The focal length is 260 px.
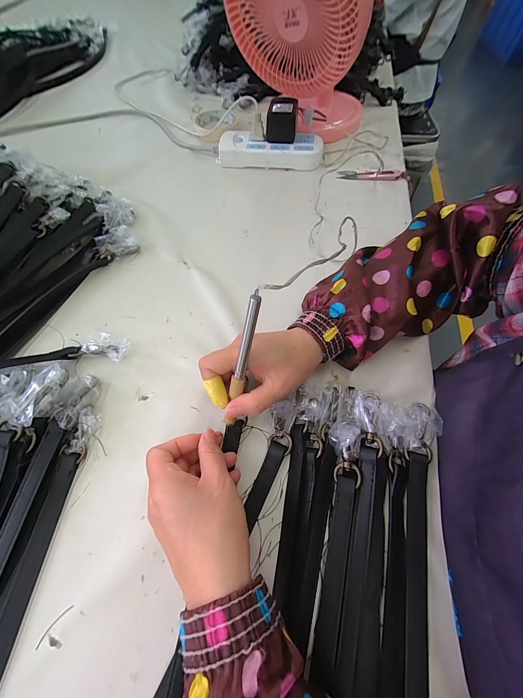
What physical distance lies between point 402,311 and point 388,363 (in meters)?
0.067

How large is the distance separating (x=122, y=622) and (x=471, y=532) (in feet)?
0.860

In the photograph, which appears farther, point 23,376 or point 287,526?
point 23,376

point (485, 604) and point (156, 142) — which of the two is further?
point (156, 142)

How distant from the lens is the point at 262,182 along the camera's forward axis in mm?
494

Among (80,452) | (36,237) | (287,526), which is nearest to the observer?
(287,526)

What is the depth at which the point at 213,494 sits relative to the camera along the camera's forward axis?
0.607 feet

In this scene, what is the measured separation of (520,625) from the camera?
139 millimetres

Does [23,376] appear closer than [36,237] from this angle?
Yes

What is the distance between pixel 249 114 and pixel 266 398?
0.656 metres

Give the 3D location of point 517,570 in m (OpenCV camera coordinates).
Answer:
(0.138, 0.119, 0.143)

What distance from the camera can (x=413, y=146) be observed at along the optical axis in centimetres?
109.4

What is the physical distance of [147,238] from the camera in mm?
398

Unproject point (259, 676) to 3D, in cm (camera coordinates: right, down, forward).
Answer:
(-0.1, 15.8, 12.7)

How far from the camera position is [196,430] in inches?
10.48

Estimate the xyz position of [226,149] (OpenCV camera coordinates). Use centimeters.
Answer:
(-6.2, -35.2, 46.8)

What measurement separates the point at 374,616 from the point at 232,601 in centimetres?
12.6

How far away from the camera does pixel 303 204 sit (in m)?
0.438

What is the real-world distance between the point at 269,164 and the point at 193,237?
21.4 centimetres

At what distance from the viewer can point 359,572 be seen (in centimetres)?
20.8

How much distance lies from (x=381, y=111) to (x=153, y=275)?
23.50 inches

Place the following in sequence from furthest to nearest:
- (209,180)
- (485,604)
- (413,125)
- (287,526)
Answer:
(413,125), (209,180), (287,526), (485,604)

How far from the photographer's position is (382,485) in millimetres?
234
